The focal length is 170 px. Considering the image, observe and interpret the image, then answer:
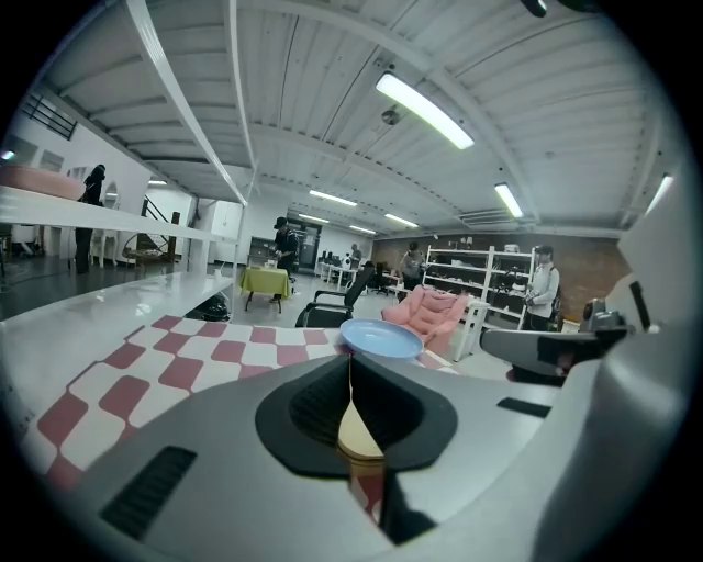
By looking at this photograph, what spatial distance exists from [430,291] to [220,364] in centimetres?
198.7

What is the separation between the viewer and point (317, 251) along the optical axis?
488.5 cm

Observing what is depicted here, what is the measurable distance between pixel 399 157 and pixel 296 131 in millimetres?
1752

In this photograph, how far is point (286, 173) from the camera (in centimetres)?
351.8

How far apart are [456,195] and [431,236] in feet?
6.472

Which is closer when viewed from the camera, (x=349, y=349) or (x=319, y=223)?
(x=349, y=349)

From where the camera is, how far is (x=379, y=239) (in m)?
5.519

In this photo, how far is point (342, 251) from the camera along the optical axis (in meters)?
5.120

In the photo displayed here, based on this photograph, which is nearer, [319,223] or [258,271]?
[258,271]

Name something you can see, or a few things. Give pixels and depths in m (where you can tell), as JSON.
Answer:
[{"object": "container", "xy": [357, 434]}, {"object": "plate", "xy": [381, 339], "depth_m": 0.513}]

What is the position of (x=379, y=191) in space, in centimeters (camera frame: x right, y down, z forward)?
(76.3, -210.8, 382.9)

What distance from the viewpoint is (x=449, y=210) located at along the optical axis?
3.667 m

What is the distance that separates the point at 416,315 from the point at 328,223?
13.069 feet

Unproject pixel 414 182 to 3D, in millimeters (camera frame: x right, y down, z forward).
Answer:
(1392, -1980, 3107)

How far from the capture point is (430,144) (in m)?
1.910

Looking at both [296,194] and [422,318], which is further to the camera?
[296,194]

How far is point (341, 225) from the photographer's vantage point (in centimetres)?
505.8

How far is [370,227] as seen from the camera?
5.152 metres
